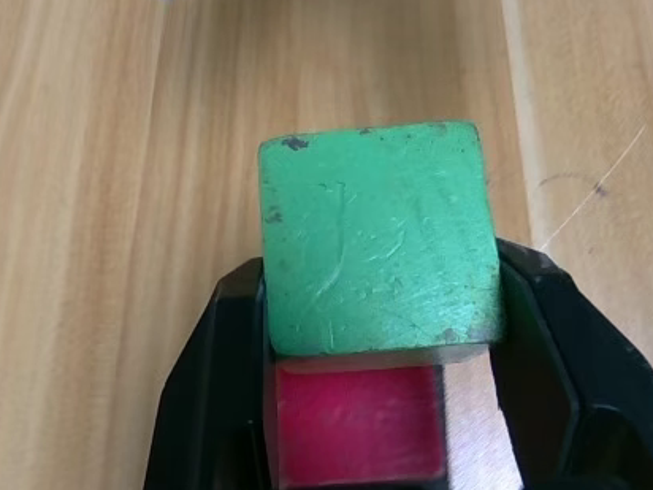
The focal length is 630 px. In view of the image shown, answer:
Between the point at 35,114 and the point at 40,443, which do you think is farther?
the point at 35,114

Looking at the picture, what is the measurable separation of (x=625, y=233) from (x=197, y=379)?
0.571 feet

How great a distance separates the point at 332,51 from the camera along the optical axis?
0.810 ft

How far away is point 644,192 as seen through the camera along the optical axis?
222 millimetres

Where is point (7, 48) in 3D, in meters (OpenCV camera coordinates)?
(-0.133, -0.082, 0.252)

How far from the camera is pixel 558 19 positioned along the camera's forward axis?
249 millimetres

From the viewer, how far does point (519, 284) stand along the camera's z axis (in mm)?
104

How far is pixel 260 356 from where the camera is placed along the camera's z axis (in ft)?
0.315

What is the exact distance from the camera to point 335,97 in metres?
0.239

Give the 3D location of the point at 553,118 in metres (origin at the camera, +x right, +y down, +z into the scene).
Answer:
(0.083, -0.047, 0.233)

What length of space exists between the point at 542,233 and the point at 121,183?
0.152 metres

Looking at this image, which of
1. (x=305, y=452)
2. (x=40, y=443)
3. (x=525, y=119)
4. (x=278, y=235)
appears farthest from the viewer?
(x=525, y=119)

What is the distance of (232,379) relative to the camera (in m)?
0.090

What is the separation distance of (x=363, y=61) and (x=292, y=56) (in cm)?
2.8

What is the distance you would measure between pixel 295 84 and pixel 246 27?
0.114 feet

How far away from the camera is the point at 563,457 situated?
85 millimetres

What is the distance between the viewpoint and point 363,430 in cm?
15.4

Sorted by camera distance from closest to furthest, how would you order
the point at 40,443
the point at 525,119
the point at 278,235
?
the point at 278,235, the point at 40,443, the point at 525,119

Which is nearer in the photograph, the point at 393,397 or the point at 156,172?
the point at 393,397

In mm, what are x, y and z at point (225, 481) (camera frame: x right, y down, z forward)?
(-13, 30, 80)

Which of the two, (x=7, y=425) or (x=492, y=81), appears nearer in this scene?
(x=7, y=425)

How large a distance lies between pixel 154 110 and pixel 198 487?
19.0cm

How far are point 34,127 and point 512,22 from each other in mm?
192
